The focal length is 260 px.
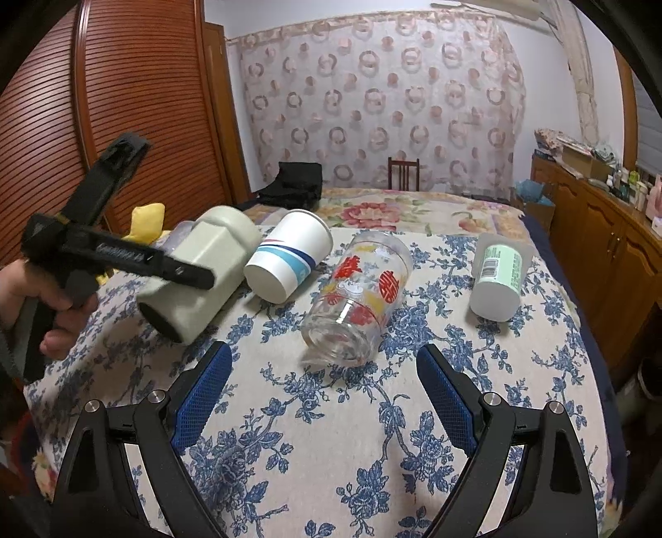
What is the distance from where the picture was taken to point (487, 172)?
1541 millimetres

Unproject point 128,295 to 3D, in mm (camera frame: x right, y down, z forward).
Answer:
(-292, 31, 298)

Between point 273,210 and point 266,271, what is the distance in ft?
3.23

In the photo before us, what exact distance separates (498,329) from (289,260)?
0.20 m

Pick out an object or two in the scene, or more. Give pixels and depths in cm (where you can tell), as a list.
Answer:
- blue floral tablecloth (331, 435): 14.0 cm
- bed (414, 211): 106.8 cm
- cup (221, 252): 23.2 cm
- wooden cabinet (600, 248)

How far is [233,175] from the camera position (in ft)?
4.50

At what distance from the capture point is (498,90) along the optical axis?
1.14 meters

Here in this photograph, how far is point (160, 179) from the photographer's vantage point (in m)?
0.86

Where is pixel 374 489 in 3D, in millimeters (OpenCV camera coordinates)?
(29, 124, 105)

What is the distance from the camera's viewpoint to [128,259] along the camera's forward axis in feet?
0.43

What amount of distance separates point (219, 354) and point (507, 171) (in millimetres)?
2161

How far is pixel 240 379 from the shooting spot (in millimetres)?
182

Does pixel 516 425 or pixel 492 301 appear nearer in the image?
pixel 516 425

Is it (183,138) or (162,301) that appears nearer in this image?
(162,301)

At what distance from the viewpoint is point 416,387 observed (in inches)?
6.31

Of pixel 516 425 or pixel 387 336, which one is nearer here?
pixel 516 425

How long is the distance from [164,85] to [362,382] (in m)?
1.28

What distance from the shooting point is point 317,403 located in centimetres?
16.1
